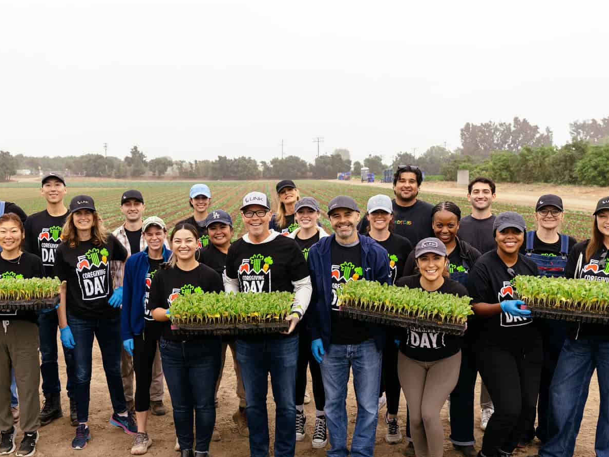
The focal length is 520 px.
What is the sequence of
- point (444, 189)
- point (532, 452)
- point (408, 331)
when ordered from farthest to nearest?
1. point (444, 189)
2. point (532, 452)
3. point (408, 331)

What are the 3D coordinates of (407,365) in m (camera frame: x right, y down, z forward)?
(0.85, 1.16, 4.45)

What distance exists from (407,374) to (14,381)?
4.43 metres

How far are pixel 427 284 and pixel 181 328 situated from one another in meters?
2.06

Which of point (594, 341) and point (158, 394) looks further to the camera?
point (158, 394)

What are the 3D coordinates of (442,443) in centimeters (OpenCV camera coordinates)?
(114, 182, 447)

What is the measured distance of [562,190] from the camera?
2056 inches

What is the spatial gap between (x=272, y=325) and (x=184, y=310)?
72cm

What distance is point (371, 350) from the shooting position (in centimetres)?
446

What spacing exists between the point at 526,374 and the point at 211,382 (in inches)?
107

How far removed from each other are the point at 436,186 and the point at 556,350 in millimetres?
74006

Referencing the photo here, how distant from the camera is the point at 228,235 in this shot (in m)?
4.77

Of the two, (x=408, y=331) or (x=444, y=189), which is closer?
(x=408, y=331)

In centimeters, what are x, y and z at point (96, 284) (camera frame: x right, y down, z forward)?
(-210, 56, 495)

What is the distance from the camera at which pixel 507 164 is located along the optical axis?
70.7m

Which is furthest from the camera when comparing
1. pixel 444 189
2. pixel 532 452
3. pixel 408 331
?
pixel 444 189

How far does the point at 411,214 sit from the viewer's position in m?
5.80

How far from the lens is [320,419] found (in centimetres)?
532

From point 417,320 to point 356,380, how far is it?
85 cm

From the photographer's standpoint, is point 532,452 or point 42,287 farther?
point 532,452

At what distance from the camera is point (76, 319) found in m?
4.95

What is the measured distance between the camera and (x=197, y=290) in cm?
427

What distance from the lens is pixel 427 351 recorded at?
14.2 feet
